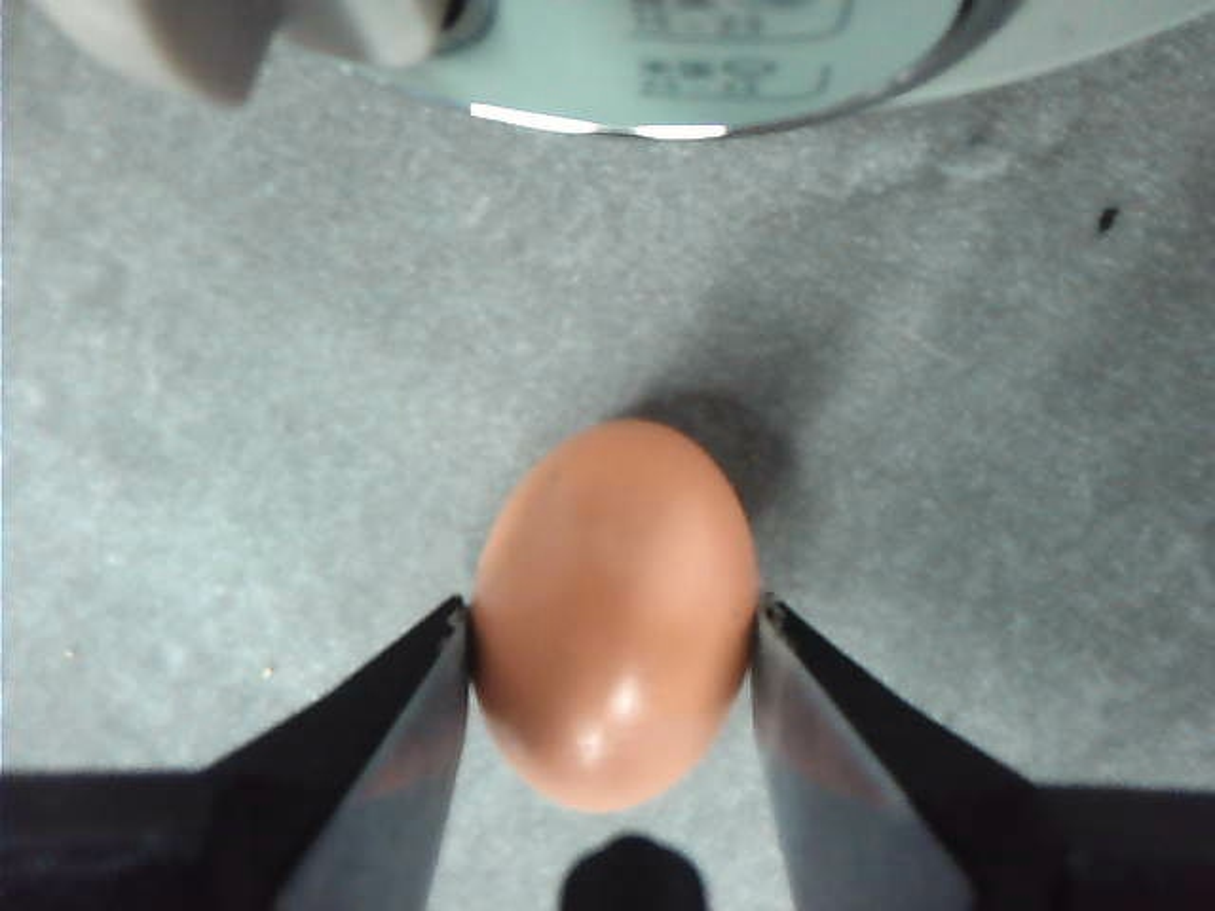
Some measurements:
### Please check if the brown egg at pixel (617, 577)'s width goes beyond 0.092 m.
no

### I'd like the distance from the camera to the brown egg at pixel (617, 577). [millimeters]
111 mm

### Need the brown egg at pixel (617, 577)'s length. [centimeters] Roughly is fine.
5 cm

